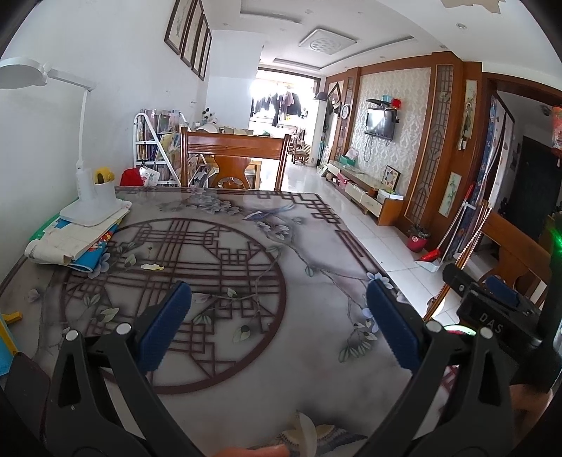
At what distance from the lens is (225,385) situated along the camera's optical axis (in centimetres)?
18.8

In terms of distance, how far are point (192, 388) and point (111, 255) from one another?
31.3 cm

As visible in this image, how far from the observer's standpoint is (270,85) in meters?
4.487

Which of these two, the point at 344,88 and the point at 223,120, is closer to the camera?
the point at 223,120

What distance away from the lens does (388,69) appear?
98.24 inches

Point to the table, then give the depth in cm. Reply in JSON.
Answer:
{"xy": [218, 380], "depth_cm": 19.2}

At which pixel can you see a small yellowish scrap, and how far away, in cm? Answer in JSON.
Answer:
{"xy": [152, 267], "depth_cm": 33.7}

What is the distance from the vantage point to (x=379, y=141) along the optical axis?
298.0 centimetres

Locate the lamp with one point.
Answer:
(88, 197)

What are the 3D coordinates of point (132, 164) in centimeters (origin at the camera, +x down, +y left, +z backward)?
(-30.4, 80.3, -95.2)

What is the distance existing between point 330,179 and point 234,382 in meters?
3.924

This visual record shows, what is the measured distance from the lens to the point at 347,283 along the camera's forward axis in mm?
384

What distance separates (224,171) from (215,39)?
3.050 m

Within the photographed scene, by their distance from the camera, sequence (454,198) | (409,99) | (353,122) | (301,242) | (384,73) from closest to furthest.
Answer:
(301,242) < (454,198) < (409,99) < (384,73) < (353,122)

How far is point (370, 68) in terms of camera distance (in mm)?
2916

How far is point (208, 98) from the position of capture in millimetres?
3042

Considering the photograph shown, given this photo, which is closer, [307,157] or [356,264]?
[356,264]

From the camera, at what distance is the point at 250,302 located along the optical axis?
1.037 feet

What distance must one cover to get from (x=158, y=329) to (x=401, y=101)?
11.190ft

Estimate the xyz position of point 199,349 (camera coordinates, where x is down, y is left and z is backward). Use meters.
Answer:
(0.163, 0.101, -0.224)
